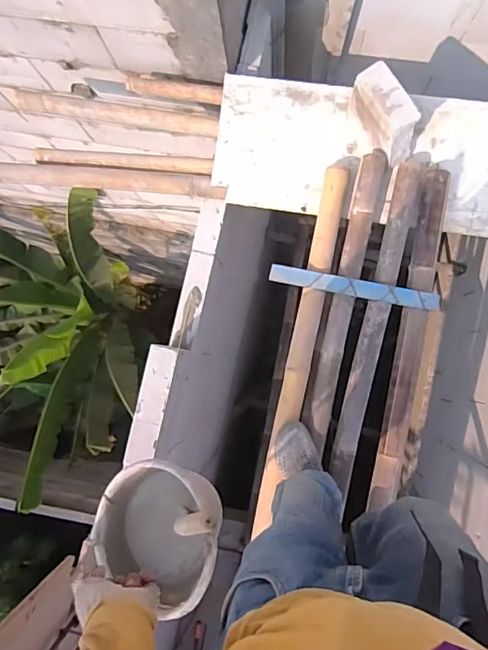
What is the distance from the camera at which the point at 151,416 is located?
1.211m

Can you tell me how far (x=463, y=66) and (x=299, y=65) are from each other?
22.92 inches

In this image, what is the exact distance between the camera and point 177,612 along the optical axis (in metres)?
0.787

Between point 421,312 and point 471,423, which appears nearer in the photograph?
point 421,312

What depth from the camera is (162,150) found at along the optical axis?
2.022m

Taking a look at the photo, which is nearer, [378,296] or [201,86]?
[378,296]

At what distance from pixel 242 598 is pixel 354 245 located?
3.045 ft

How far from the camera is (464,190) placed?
1.324 metres

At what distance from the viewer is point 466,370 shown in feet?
7.578

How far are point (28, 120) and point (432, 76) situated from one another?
158.4 centimetres

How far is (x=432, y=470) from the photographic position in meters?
2.463

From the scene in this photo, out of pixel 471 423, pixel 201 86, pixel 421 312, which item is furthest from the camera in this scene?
pixel 471 423

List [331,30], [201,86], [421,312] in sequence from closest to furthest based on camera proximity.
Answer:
[421,312] → [201,86] → [331,30]

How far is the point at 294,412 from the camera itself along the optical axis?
4.201 ft

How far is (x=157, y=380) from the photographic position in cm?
121.1

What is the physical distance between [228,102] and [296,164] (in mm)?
258

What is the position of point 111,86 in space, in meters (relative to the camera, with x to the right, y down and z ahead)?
(-0.441, -0.794, 1.597)

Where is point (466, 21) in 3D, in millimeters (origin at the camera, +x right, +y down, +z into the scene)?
(695, -949, 1501)

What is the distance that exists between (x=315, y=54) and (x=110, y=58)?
766 mm

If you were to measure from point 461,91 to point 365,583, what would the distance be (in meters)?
1.809

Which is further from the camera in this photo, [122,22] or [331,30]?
[331,30]

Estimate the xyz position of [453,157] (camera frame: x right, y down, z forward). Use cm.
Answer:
(58.1, -46.6, 133.6)

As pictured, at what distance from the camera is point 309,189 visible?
134.0 cm
